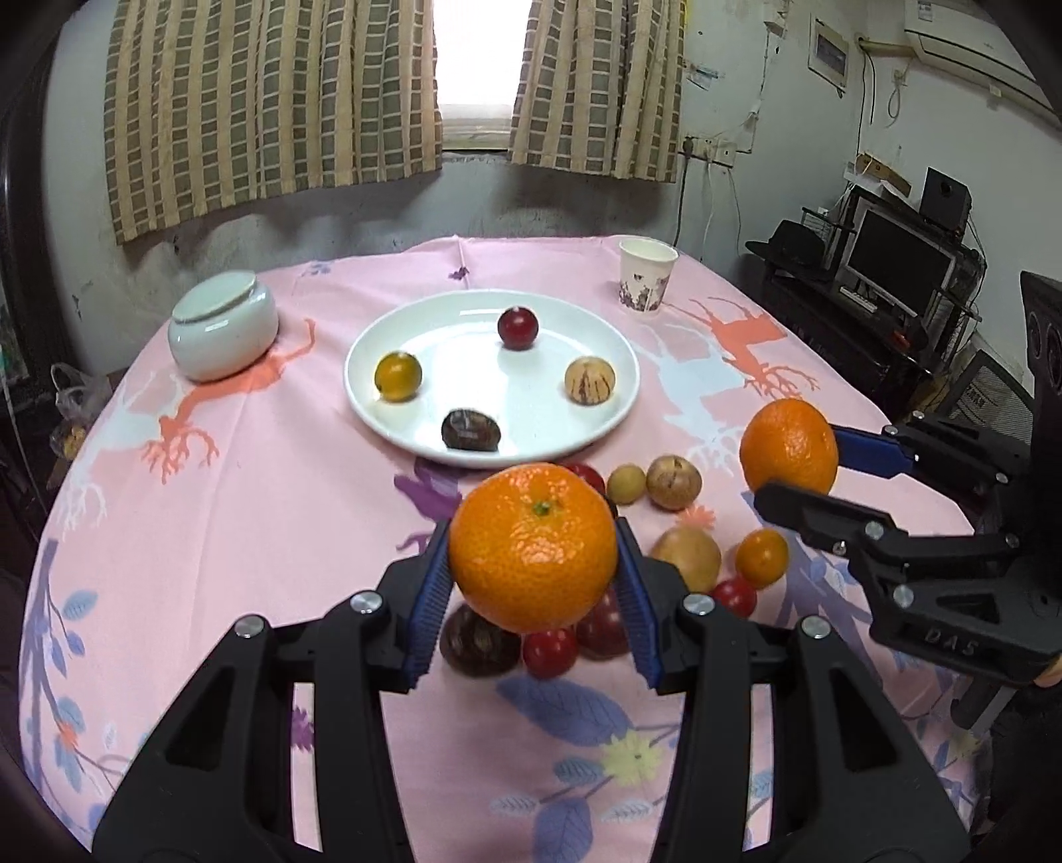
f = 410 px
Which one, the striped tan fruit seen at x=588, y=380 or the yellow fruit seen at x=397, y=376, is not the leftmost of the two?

The striped tan fruit

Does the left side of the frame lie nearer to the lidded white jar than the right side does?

Yes

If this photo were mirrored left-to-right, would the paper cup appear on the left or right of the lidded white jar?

Left

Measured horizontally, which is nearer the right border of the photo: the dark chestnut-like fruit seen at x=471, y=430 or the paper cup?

The paper cup

